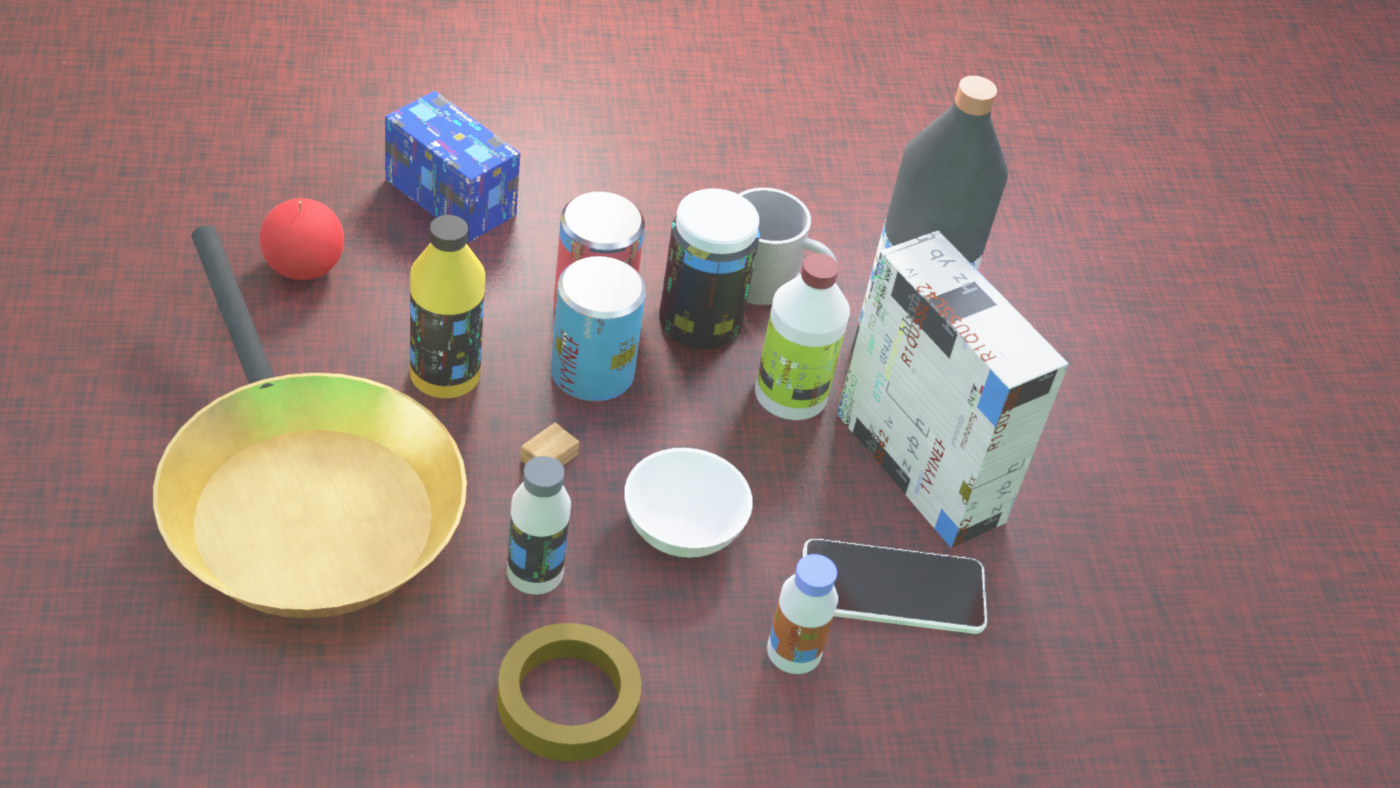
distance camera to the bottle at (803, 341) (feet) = 4.9
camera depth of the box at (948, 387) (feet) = 4.6
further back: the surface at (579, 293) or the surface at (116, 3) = surface at (116, 3)
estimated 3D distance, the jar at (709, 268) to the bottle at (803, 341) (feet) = 0.4
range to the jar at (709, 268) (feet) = 5.0
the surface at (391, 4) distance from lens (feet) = 6.3
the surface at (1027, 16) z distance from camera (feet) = 6.7
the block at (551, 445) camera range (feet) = 4.9
